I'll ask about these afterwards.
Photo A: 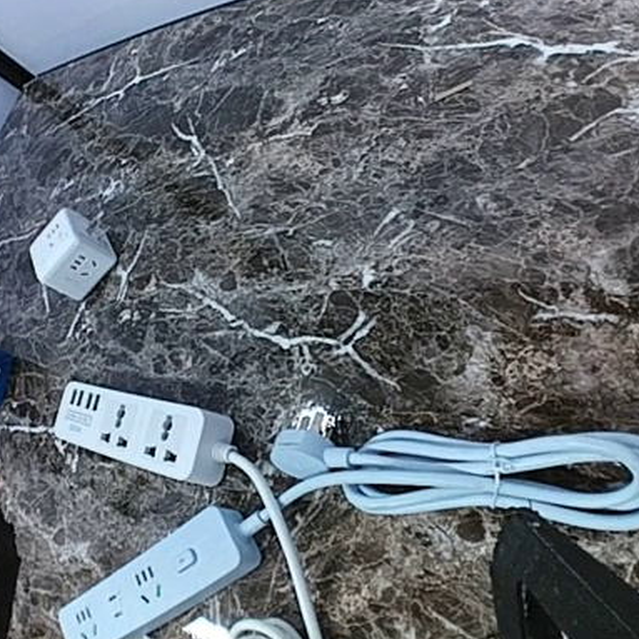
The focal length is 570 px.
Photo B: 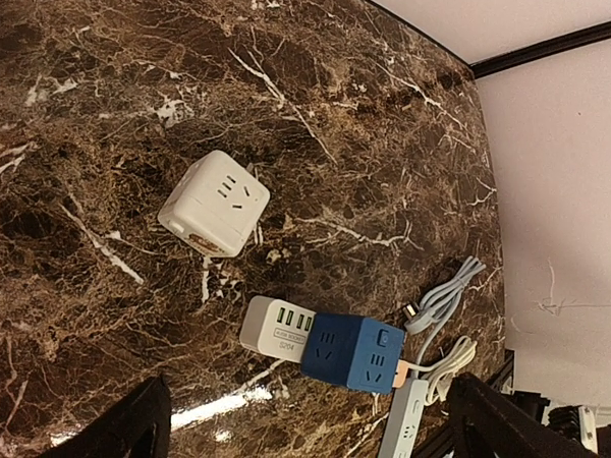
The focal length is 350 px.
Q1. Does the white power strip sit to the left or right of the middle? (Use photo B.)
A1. right

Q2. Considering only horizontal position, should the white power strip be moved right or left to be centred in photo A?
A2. right

